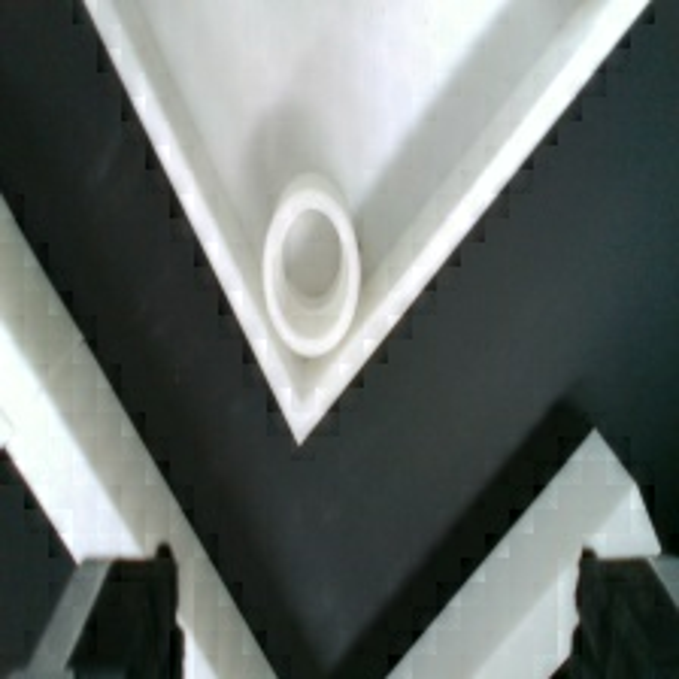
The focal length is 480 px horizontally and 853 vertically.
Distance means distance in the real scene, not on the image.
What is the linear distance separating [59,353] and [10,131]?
4.9 cm

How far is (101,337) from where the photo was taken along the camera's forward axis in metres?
0.188

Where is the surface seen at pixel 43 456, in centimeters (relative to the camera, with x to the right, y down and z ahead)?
(-10.4, 2.4, 16.6)

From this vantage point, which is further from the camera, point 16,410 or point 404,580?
point 404,580

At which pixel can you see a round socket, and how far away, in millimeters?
(310, 265), 183 millimeters

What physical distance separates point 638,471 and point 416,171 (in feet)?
0.404

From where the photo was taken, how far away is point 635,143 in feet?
0.598

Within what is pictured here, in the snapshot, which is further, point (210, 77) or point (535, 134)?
point (210, 77)

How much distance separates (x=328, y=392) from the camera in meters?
0.162

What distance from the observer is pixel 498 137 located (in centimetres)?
16.0

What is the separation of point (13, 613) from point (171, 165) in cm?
14.7

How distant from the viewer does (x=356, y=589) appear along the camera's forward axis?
0.211m

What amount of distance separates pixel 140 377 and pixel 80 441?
1.12 inches

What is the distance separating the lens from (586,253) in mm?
189

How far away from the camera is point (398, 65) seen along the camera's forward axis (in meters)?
0.173

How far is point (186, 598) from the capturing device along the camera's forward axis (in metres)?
0.181

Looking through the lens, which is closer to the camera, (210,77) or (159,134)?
(159,134)

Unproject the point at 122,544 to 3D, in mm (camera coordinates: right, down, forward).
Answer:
(-80, 43, 173)
